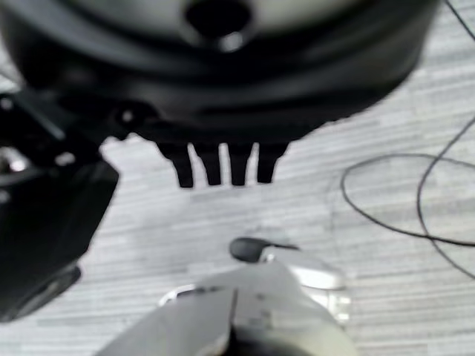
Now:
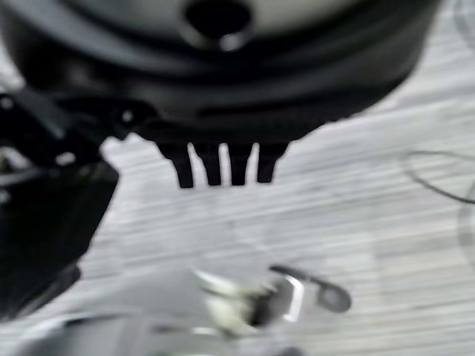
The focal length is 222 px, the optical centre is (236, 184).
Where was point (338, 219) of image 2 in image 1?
[296, 191]
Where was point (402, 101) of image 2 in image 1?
hidden
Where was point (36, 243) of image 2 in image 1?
on the gripper
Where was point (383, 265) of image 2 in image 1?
[335, 235]
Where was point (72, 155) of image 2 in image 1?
on the gripper
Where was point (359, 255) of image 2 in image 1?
[313, 225]
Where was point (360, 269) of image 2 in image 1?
[313, 238]
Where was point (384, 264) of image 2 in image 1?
[335, 233]
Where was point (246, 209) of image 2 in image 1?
hidden
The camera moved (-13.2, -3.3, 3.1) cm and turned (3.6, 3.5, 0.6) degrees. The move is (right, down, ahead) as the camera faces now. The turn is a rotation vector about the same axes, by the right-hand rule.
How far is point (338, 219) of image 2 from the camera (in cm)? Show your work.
In image 1: (296, 191)
Lens distortion: small
Without the rotation = (296, 191) rotated by (-3.6, -3.5, -0.6) degrees = (282, 204)
Shift in x = 282 - 338 = -56 px
Pixels from centre = 282 - 236 = 46 px
Depth = (focal length · move right - pixels from centre · move ahead) / shift = (222 · (-13.2) - 46 · 3.1) / (-56) = (-2930.4 - 142.6) / (-56) = -3073 / (-56) = 54.9 cm
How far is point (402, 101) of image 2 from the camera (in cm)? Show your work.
In image 1: hidden, so can't triangulate
Depth ≈ 56.6 cm
